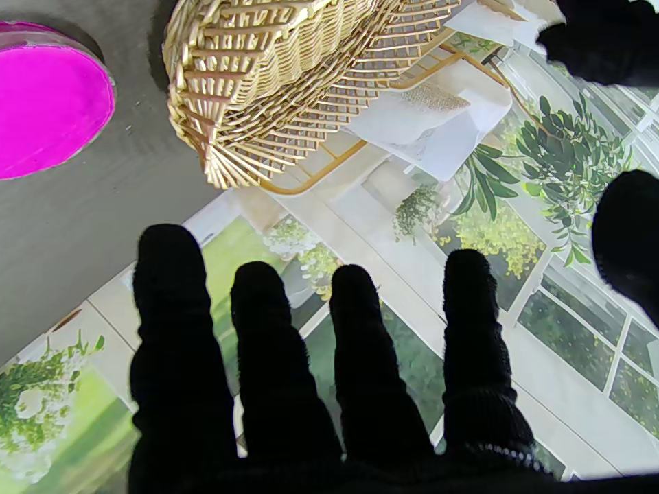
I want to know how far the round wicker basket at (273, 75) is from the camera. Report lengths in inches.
Roughly 13.4 in.
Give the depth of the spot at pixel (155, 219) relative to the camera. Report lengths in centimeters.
46.1 cm from the camera.
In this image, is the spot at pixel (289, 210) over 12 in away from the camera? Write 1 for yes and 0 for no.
1
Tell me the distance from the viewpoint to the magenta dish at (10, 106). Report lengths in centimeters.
It's roughly 19.5 cm from the lens.
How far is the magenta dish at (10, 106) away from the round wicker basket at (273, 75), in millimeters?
Close to 199 mm.
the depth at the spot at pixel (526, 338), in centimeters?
Roughly 56.4 cm from the viewpoint.
